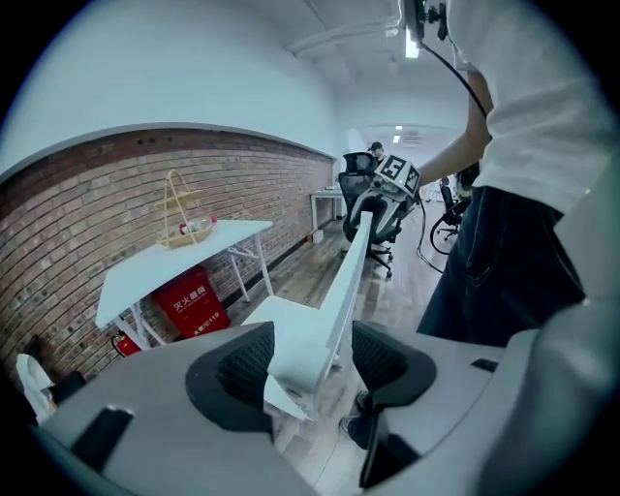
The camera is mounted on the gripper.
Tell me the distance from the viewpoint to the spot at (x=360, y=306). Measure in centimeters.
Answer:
Depth: 112.3 centimeters.
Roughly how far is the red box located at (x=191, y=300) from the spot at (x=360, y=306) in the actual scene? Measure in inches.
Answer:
roughly 47.8 inches
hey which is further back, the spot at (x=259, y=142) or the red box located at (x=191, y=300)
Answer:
The spot at (x=259, y=142) is deeper.
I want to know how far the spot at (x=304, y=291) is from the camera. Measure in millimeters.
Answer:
Its depth is about 1352 millimeters.
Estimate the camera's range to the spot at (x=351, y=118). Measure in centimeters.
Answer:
Close to 237.1 centimeters.
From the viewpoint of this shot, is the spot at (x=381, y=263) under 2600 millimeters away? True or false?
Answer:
true
